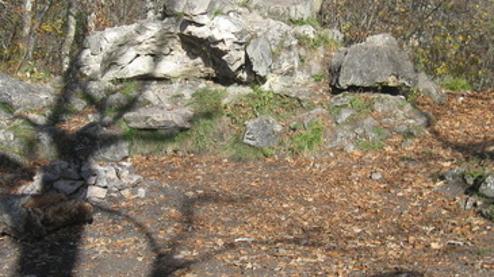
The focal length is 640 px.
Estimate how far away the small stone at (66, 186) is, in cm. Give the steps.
Endpoints: (53, 183), (83, 185)
Physical size ≈ 33.6 cm
Size in the image = √((83 - 53)² + (185 - 183)²) = 30 px
Depth = focal length · physical size / size in the image = 640 · 33.6 / 30 = 716.8 cm
